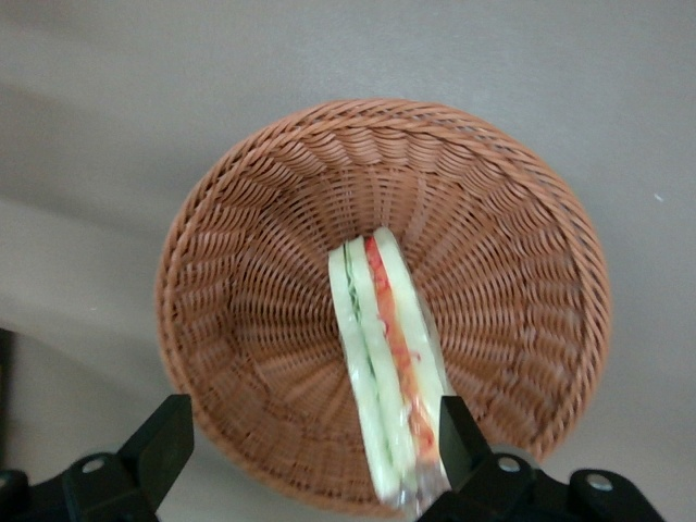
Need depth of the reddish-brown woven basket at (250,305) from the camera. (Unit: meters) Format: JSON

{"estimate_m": 0.320}

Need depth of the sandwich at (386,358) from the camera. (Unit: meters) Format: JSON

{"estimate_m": 0.238}

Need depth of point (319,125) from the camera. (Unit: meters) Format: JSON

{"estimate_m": 0.236}

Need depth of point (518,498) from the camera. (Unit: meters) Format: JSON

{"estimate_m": 0.092}

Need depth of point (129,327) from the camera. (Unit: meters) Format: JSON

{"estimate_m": 0.345}

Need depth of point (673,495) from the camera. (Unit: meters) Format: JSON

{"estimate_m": 0.350}

